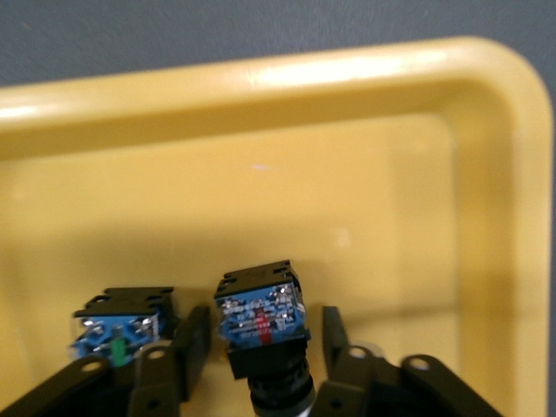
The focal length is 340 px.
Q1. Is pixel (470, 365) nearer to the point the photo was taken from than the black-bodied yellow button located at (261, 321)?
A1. no

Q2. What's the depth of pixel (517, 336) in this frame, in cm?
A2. Pixel (517, 336) sits about 15.0cm away.

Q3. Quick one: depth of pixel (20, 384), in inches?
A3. Approximately 6.3in.

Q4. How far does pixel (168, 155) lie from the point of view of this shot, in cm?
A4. Pixel (168, 155) sits about 15.1cm away.

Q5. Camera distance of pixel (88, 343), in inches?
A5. Around 5.3in.

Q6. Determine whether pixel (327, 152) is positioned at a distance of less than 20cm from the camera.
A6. yes

